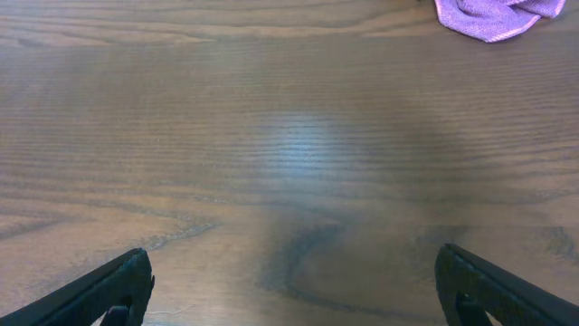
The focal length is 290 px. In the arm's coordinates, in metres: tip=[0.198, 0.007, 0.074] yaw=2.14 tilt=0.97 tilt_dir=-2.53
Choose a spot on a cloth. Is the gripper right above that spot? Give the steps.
Cloth: at (491, 21)
Spot straight below the gripper: (295, 298)
Offset right in the image: about 0.170 m
Offset up in the image: about 0.213 m
Image right, in the arm's axes = (cos(yaw), sin(yaw)) = (cos(2.14), sin(2.14)) = (-0.539, 0.842)
Image up, in the arm's axes = (-sin(yaw), cos(yaw)) = (-0.842, -0.539)
Move = offset right * image right + offset up * image up = 0.170 * (-0.539, 0.842) + 0.213 * (-0.842, -0.539) = (-0.271, 0.028) m
Target = tip + move = (0.198, 0.007) + (-0.271, 0.028) = (-0.073, 0.035) m
Distance to move = sqrt((-0.271)^2 + 0.028^2) = 0.272 m
Lined up (within 0.02 m)? 0.272 >= 0.02, so no
